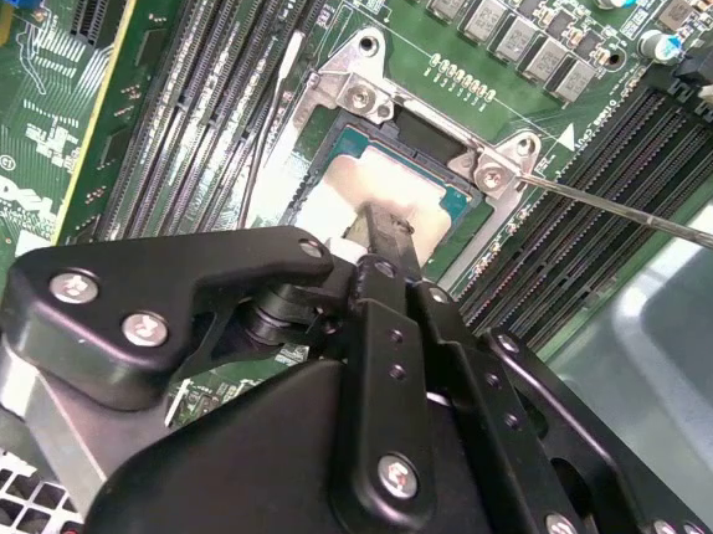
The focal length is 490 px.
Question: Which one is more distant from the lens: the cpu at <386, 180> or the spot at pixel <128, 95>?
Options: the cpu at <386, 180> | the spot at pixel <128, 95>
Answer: the cpu at <386, 180>

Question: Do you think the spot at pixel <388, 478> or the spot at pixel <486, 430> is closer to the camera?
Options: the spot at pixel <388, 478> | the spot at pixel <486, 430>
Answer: the spot at pixel <388, 478>

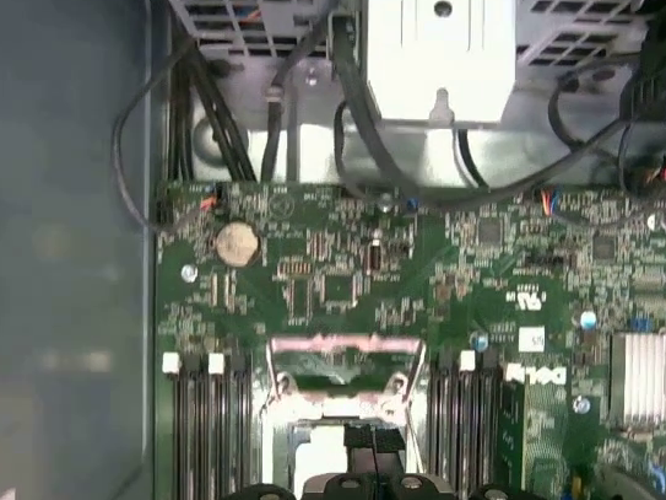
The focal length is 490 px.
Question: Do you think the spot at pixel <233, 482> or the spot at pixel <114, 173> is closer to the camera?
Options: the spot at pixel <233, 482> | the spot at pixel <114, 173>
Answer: the spot at pixel <114, 173>

